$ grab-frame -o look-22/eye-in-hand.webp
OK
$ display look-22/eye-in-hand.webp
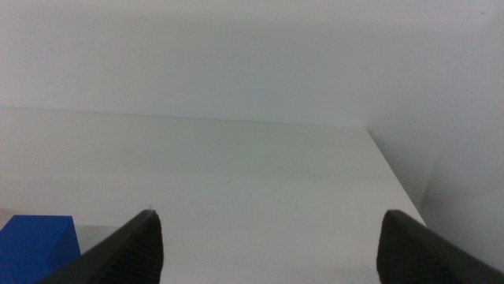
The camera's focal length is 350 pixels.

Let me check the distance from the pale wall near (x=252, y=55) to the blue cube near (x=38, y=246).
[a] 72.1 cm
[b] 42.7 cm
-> b
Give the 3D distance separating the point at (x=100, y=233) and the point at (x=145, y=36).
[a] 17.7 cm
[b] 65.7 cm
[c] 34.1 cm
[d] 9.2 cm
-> c
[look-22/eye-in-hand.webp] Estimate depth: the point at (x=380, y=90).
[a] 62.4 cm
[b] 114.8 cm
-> a
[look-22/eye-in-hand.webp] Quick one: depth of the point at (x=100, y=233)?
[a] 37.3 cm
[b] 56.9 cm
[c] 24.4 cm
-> a
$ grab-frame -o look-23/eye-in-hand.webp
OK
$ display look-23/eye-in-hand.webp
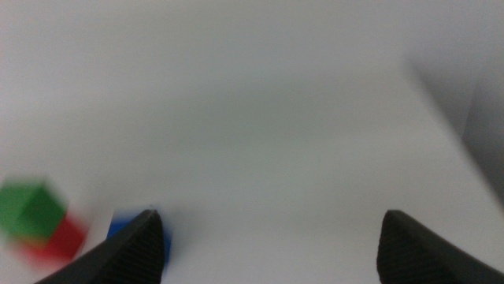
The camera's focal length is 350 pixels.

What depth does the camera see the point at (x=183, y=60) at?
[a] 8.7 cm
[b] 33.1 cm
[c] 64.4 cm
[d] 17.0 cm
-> c
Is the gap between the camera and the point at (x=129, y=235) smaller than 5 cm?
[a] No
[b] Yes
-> a
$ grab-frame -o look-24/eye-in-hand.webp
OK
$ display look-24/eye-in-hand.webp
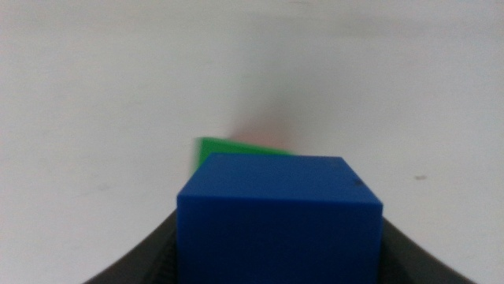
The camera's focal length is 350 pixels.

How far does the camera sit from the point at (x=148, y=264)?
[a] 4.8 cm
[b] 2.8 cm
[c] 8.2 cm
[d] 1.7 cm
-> c
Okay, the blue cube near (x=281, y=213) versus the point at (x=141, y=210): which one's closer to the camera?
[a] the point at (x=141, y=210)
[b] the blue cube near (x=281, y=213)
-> b
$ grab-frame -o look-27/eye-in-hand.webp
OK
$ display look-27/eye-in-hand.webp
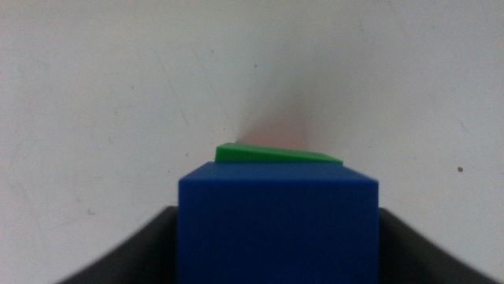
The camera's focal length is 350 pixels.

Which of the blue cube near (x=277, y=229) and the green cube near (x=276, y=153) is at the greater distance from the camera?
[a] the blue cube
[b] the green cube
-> b
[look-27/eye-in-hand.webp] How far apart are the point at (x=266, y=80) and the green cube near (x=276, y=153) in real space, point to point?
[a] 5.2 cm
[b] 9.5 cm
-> a
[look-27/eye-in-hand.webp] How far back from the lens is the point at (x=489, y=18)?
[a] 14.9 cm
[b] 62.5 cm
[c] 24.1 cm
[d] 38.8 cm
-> c
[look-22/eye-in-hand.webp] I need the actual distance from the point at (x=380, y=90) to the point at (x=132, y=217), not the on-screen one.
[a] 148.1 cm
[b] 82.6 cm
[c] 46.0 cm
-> c
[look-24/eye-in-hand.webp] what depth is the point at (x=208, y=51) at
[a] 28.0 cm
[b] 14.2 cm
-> a
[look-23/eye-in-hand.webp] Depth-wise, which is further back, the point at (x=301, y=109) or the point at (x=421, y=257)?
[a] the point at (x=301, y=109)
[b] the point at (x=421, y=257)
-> a
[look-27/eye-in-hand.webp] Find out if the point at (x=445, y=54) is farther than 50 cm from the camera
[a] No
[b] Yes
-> a
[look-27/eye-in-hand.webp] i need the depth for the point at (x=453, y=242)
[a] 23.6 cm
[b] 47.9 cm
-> a
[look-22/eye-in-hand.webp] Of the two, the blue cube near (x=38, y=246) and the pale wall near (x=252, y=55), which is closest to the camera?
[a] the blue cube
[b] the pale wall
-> a
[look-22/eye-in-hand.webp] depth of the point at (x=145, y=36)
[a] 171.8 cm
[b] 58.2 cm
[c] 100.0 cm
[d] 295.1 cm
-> b
